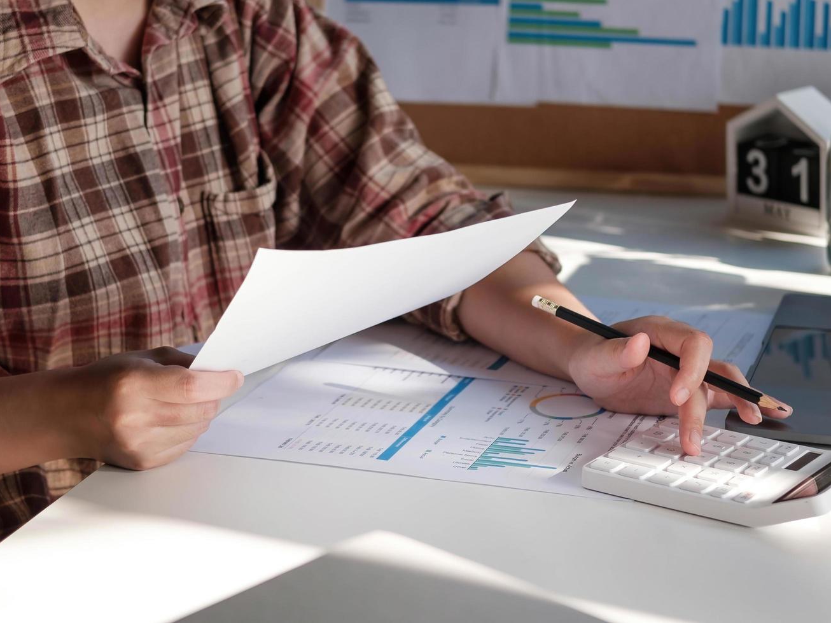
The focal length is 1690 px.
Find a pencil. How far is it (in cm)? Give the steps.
Location: (656, 353)
Edges: (532, 298), (786, 410)
Apparent size = √((786 - 532)² + (410 - 298)²) = 278 px
Actual size ≈ 15.6 cm
Distance from the camera = focal length × actual size / apparent size = 1690 × 15.6 / 278 = 94.8 cm
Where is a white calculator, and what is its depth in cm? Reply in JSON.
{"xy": [736, 476], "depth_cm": 87.3}
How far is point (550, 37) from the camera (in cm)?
168.4
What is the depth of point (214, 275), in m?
1.234
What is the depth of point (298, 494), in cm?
88.5
